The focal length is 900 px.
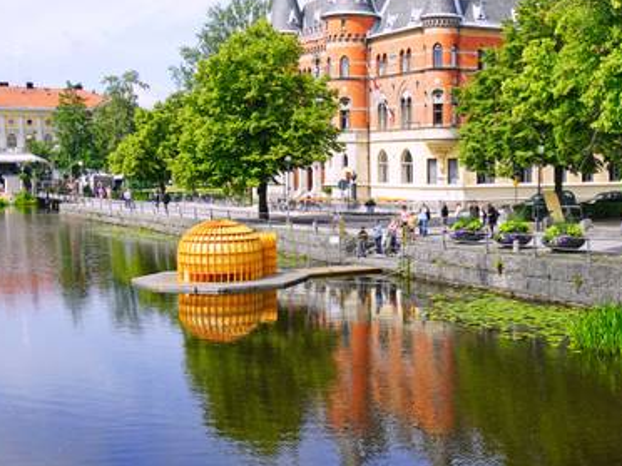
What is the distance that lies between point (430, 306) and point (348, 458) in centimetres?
1293

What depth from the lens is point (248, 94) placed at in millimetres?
43123

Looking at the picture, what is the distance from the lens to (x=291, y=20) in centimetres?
7262

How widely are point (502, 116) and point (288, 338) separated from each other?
22.1 meters

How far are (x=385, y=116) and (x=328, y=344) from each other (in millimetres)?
45338

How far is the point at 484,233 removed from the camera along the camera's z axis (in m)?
31.0

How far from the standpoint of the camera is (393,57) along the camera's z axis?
62.6m

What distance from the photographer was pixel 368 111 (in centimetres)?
6592

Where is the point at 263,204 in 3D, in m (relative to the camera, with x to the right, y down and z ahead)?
(-2.50, -1.49, 47.14)

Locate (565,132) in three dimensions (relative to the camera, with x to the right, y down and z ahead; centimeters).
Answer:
(689, -271, 2447)

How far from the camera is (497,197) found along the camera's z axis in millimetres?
59689

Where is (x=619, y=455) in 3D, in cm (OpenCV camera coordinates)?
(445, 321, 1312)

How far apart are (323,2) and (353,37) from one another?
24.8 feet

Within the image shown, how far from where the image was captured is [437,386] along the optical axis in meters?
16.9

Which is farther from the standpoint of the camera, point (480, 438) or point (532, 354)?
point (532, 354)

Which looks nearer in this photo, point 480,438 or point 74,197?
point 480,438

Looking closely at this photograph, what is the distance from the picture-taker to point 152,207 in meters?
62.2

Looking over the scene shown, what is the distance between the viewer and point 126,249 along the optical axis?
141ft

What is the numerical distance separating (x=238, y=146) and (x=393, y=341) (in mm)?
24326

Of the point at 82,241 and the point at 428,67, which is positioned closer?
the point at 82,241

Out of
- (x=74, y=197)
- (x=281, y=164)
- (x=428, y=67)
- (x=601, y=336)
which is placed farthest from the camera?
(x=74, y=197)

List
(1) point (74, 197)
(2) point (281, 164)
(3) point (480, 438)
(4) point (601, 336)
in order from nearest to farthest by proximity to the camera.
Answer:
(3) point (480, 438), (4) point (601, 336), (2) point (281, 164), (1) point (74, 197)

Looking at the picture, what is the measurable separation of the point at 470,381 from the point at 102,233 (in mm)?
38848
